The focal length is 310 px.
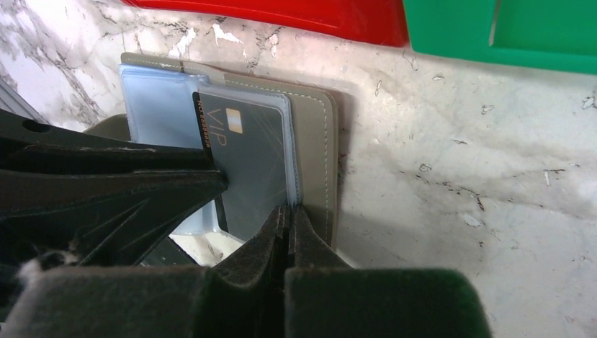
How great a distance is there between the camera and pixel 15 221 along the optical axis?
11.8 cm

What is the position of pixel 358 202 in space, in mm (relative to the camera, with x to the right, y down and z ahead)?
(25, 14, 131)

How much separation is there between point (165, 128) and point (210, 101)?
0.042 m

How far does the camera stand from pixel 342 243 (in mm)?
144

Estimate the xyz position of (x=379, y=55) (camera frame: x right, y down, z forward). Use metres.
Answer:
(0.028, -0.038, 0.105)

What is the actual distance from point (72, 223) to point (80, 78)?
19.4 centimetres

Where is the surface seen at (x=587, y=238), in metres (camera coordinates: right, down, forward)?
(0.082, 0.020, 0.086)

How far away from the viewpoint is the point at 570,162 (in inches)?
3.26

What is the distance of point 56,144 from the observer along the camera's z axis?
13.4 cm

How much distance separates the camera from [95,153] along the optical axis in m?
0.141

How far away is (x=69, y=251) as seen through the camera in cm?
13.6

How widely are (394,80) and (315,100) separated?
30 mm

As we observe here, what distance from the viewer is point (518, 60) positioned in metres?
0.057

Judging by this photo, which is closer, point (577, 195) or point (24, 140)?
point (577, 195)

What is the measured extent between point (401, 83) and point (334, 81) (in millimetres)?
26

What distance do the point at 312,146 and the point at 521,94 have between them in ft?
0.236

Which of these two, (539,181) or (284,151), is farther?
(284,151)

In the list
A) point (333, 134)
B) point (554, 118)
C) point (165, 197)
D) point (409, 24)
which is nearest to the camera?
point (409, 24)

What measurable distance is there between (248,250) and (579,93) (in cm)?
9.7

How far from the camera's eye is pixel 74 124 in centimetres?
31.3

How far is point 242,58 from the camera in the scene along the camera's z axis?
144mm

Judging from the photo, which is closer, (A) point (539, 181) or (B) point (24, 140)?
(A) point (539, 181)

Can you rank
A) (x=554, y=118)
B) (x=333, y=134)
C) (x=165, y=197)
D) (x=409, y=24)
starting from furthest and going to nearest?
1. (x=165, y=197)
2. (x=333, y=134)
3. (x=554, y=118)
4. (x=409, y=24)
